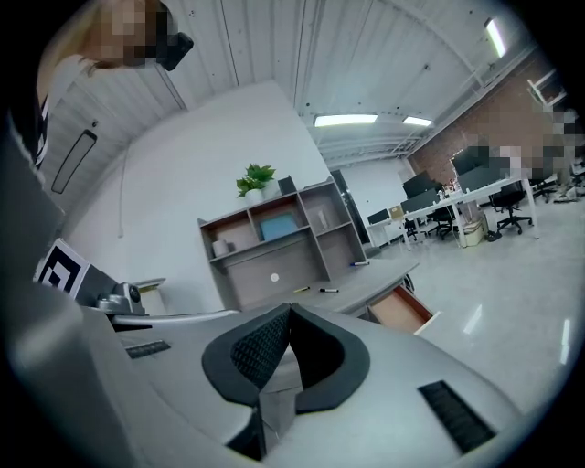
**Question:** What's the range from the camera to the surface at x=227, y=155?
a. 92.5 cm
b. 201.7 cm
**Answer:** a

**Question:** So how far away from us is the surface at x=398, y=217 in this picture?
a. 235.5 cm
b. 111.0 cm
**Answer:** a

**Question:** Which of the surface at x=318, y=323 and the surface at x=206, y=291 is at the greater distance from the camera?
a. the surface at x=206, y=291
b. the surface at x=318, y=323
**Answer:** a

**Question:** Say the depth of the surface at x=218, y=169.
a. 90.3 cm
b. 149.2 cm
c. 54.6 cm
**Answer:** a

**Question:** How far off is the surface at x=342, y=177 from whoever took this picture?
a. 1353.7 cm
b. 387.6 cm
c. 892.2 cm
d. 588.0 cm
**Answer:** b

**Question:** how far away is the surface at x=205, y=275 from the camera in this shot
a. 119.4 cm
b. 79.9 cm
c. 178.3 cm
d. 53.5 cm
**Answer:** b

